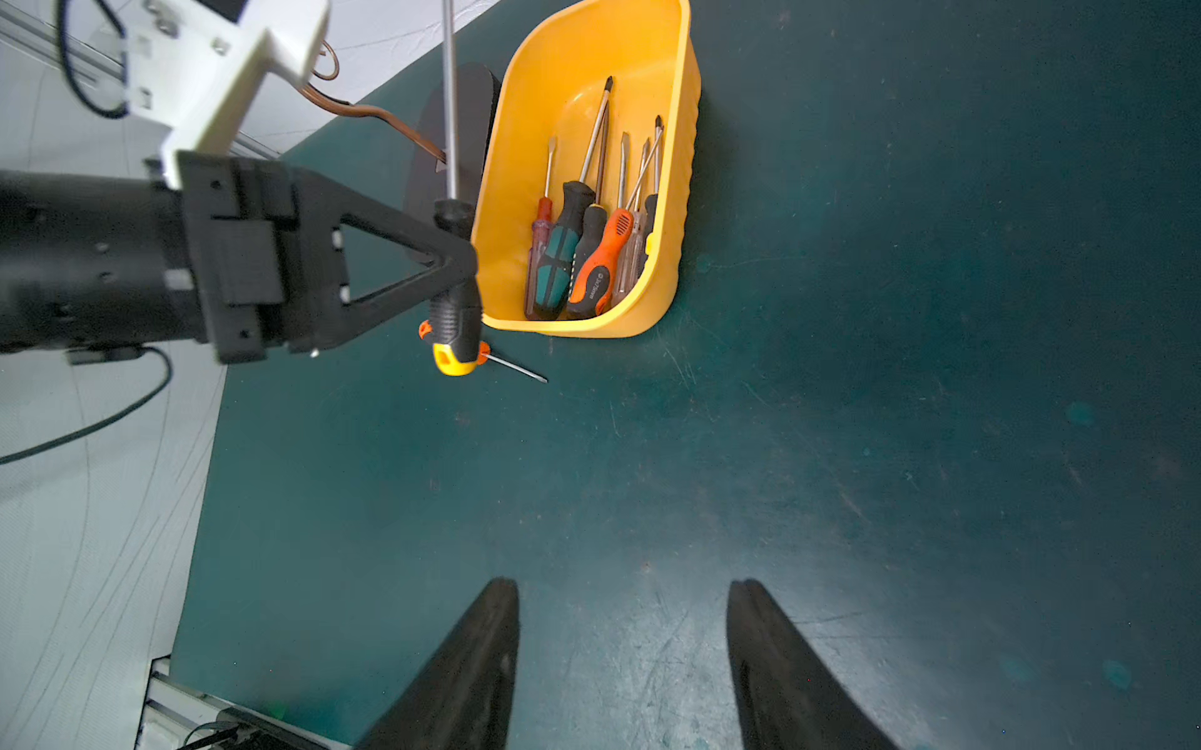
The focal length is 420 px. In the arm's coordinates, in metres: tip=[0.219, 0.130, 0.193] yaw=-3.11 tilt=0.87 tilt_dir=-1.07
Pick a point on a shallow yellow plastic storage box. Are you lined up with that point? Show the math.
Shallow yellow plastic storage box: pixel (627, 40)
Going straight down, the gripper lands at: (751, 543)
Gap right in the picture ≈ -0.062 m
Gap up in the picture ≈ 0.372 m
Picture right, in the arm's axes = (cos(yaw), sin(yaw)) = (cos(-3.11), sin(-3.11)) = (-1.000, -0.032)
Picture up, in the arm's axes = (-sin(yaw), cos(yaw)) = (0.032, -1.000)
Move = gap right × picture right + gap up × picture up = -0.062 × (-1.000, -0.032) + 0.372 × (0.032, -1.000) = (0.074, -0.370) m
New position = tip + move = (0.219, 0.130) + (0.074, -0.370) = (0.293, -0.240) m
Distance to move = √(0.074² + (-0.370)²) = 0.377 m
Lined up (within 0.02 m)? 0.377 ≥ 0.02, so no
